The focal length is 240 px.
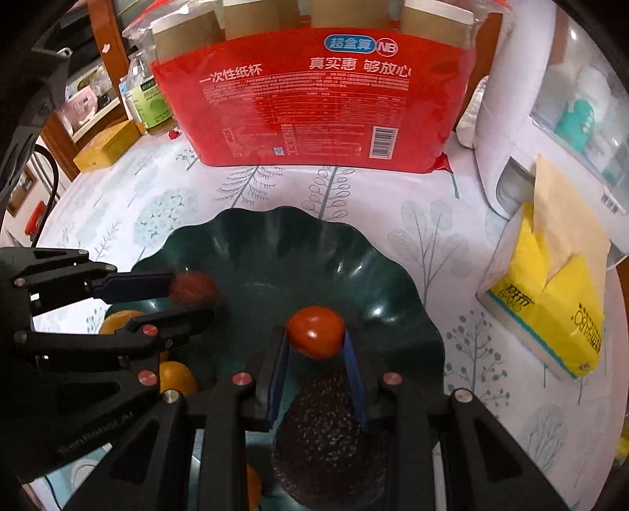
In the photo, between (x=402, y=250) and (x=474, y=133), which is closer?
(x=402, y=250)

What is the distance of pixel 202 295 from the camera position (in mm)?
136

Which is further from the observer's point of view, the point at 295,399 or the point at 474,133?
the point at 474,133

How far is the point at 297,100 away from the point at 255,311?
165 mm

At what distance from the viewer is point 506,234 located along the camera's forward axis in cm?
16.5

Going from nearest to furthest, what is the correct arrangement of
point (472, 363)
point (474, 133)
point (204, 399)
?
1. point (204, 399)
2. point (472, 363)
3. point (474, 133)

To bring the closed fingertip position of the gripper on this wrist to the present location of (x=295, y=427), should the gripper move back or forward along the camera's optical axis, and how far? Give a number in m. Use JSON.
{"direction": "back", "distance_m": 0.044}

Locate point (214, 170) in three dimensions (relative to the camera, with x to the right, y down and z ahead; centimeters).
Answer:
(-11.7, -11.6, 24.3)

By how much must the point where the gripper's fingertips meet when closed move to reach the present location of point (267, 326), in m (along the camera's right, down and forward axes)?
(-0.032, 0.000, 0.020)

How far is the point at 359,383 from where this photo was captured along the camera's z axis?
0.257 ft

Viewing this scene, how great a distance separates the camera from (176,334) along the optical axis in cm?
10.1

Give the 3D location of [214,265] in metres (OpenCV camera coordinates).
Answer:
(-0.076, -0.004, 0.169)

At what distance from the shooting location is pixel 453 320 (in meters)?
0.151

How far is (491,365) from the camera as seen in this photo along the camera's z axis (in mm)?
131

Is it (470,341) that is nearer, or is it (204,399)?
(204,399)

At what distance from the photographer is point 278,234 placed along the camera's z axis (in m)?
0.168

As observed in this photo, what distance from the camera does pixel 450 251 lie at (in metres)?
0.178

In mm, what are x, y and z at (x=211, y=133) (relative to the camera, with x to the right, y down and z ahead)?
(-102, -135, 191)

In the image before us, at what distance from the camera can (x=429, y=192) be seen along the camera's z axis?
21.0 centimetres

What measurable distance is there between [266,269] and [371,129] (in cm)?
14.8

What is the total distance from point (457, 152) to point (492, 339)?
23.9 cm

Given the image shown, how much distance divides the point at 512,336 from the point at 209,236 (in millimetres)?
253

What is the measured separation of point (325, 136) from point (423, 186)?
0.108m

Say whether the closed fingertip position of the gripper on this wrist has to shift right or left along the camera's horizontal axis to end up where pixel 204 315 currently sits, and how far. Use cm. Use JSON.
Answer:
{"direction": "left", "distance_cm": 6.5}

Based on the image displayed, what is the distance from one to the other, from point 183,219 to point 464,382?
27.8 cm

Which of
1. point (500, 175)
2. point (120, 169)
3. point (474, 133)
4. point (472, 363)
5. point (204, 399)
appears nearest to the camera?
point (204, 399)

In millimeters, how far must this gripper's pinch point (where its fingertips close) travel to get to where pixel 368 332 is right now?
32
